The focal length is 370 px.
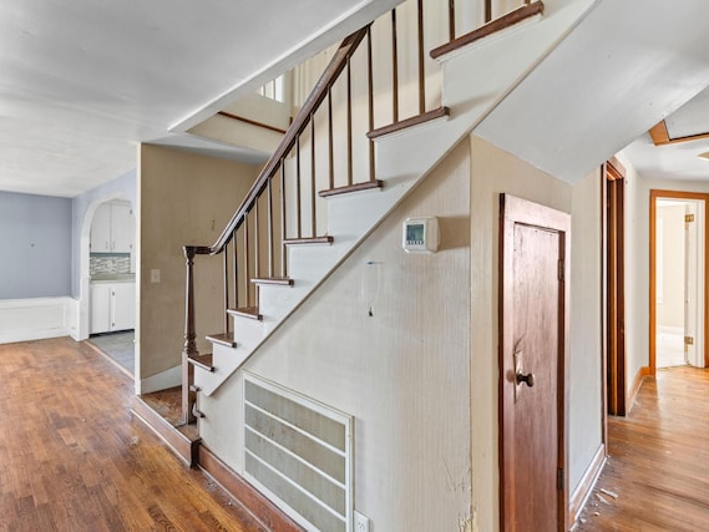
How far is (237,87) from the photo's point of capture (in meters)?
2.16

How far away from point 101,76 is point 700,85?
2784mm

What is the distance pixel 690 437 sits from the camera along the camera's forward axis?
286cm

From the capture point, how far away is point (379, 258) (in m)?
1.39

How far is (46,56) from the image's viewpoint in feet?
5.90

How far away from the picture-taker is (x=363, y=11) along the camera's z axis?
152 centimetres

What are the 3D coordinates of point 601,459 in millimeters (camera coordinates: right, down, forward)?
(1611, 1264, 2477)

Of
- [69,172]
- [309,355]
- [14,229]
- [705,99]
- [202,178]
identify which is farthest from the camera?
[14,229]

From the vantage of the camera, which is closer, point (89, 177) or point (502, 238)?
point (502, 238)

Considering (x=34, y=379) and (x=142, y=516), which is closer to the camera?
(x=142, y=516)

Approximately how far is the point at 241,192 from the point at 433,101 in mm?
2207

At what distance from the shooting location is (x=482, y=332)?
1198 millimetres

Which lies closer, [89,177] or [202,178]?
[202,178]

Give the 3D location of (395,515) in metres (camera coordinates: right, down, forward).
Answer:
(0.15, 0.90, 1.34)

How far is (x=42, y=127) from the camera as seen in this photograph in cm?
284

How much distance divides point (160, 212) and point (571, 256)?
10.6 feet

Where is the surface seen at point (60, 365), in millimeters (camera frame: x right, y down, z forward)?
(-3692, 1251, 4568)

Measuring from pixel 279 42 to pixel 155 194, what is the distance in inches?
84.8

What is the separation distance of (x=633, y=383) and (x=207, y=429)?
3.84 meters

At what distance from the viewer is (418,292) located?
1.26 meters

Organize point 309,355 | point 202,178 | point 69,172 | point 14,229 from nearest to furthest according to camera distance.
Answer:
point 309,355
point 202,178
point 69,172
point 14,229

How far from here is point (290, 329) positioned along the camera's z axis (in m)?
1.80

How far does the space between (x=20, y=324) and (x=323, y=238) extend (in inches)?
263
